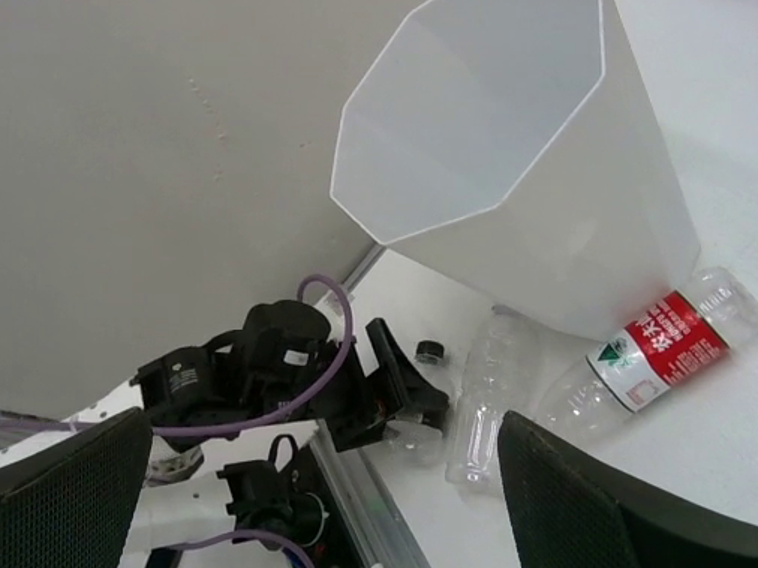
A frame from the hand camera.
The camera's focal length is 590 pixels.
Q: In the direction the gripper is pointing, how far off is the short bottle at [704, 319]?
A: 23 cm
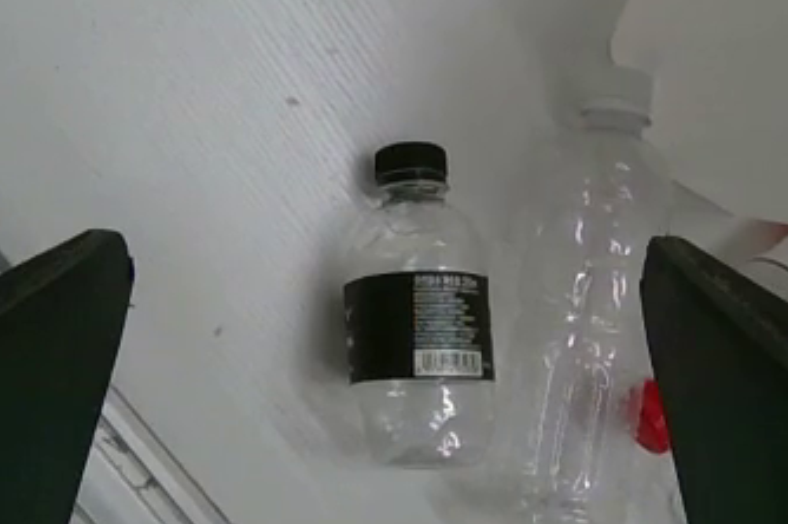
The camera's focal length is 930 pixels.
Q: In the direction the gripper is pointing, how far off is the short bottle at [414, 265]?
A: 12 cm
